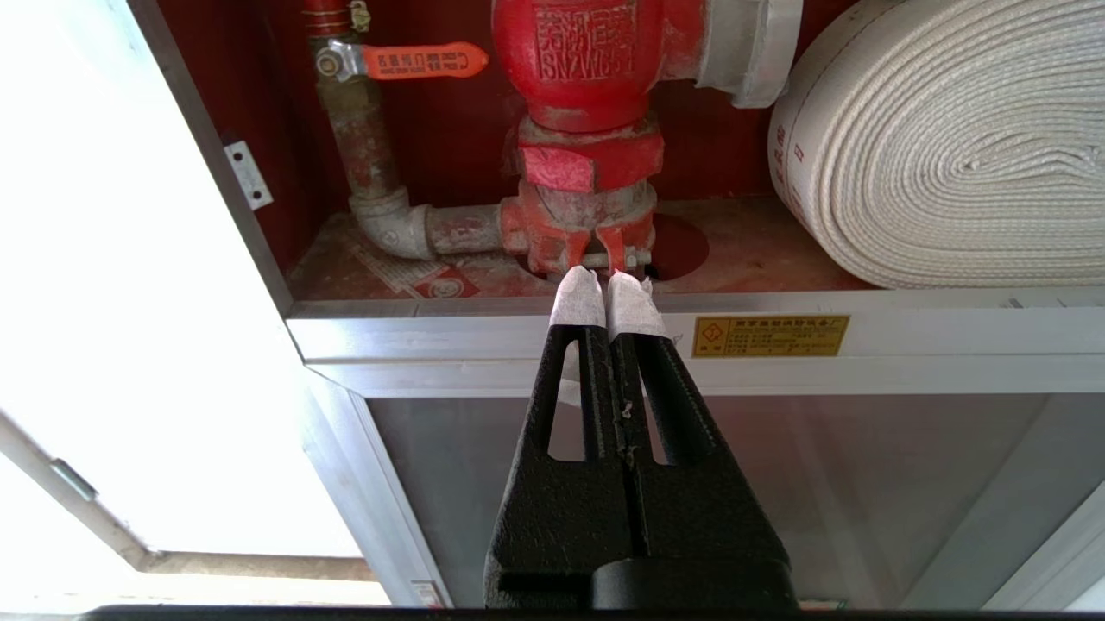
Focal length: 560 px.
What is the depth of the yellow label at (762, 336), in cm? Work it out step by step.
Real span ≈ 9.1 cm
Edges: (695, 337), (844, 335)
Apparent span = √((844 − 695)² + (337 − 335)²) = 149 px
Depth = focal length × real span / apparent span = 560 × 9.1 / 149 = 34.2 cm
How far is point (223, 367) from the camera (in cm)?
72.9
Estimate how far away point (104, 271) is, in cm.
64.0
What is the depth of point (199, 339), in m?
0.699
